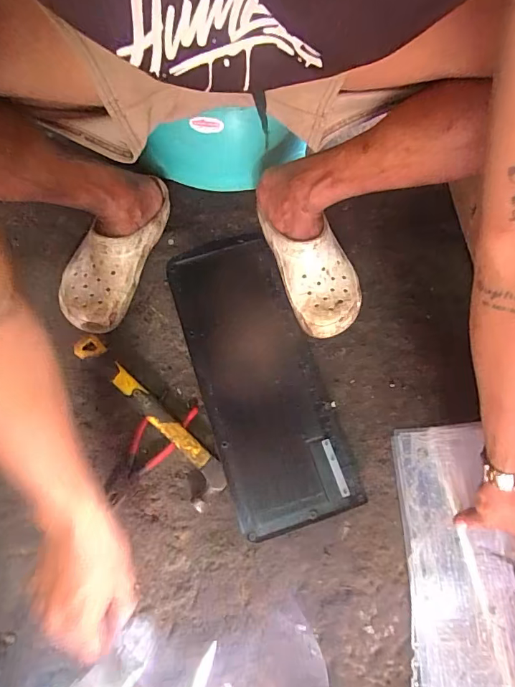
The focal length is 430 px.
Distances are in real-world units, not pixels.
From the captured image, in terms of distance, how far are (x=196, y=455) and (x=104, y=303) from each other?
0.253 metres

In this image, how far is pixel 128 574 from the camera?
16.13 inches

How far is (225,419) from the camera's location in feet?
1.957

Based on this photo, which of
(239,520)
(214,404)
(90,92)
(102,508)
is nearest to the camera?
(102,508)

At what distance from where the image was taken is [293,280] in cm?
62.6

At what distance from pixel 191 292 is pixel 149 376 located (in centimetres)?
14.3

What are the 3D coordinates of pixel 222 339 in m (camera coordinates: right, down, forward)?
(-0.052, -0.006, 0.644)

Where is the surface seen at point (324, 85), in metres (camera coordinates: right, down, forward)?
(0.072, -0.275, 0.462)

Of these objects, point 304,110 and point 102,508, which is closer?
point 102,508

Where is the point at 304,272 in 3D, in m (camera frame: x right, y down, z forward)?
(0.067, -0.101, 0.617)

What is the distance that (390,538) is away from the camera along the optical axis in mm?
554

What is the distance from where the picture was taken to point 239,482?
0.562 meters

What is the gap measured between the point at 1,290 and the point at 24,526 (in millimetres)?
403

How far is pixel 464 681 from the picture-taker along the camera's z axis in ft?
1.631

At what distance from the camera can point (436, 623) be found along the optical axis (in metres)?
0.520

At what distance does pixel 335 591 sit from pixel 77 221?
0.675 metres

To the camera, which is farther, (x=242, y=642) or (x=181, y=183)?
(x=181, y=183)

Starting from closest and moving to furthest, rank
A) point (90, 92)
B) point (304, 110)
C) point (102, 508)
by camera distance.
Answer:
1. point (102, 508)
2. point (90, 92)
3. point (304, 110)

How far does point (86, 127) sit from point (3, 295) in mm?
256

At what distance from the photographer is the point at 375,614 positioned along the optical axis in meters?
0.527

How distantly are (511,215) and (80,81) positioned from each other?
410 millimetres

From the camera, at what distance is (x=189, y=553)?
557 millimetres

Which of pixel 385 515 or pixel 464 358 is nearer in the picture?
pixel 385 515
